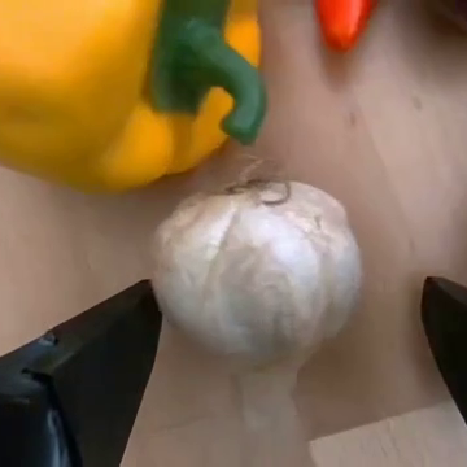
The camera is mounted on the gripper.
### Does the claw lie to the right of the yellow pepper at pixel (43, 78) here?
Yes

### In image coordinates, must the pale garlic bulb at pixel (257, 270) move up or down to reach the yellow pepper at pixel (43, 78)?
Up

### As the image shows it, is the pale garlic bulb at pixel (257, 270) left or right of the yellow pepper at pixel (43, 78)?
Right

